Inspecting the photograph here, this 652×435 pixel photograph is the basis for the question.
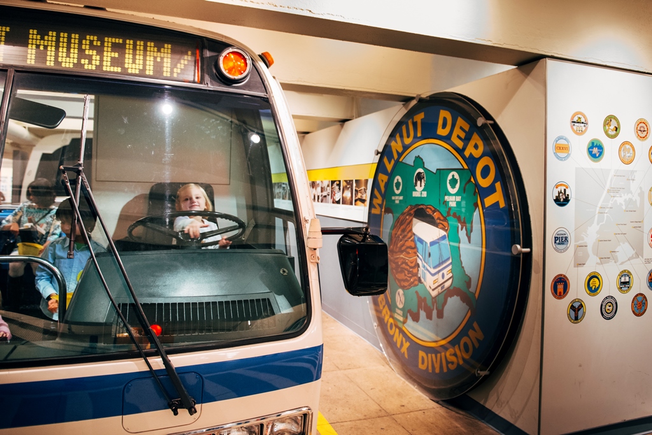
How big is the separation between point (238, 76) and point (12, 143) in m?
0.78

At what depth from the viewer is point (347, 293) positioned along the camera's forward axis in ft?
18.5

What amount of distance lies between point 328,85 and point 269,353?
323 centimetres

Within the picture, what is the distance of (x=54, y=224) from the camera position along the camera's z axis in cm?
151

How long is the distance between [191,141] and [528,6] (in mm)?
2267

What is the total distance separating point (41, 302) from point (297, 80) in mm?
3199

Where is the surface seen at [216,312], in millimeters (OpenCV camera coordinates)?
(-365, 315, 1532)

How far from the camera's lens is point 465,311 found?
3.40m

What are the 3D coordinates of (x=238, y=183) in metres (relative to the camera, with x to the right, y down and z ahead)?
(-0.36, -0.14, 1.92)

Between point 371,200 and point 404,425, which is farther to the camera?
point 371,200

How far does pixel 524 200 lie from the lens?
2.95m

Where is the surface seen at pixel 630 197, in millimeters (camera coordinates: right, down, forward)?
(2027, -136, 3068)

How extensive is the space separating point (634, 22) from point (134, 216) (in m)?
3.41

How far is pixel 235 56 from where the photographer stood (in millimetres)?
1733

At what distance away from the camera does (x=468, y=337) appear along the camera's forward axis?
10.9ft

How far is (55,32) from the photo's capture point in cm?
156

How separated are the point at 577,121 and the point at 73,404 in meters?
3.03

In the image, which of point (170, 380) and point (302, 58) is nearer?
point (170, 380)

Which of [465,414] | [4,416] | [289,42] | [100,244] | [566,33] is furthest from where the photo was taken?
[289,42]

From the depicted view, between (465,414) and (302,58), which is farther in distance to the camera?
(302,58)

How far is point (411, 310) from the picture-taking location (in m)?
4.02

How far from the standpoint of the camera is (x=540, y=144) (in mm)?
2865

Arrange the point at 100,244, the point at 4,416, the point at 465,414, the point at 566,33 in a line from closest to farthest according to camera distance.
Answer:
the point at 4,416
the point at 100,244
the point at 566,33
the point at 465,414
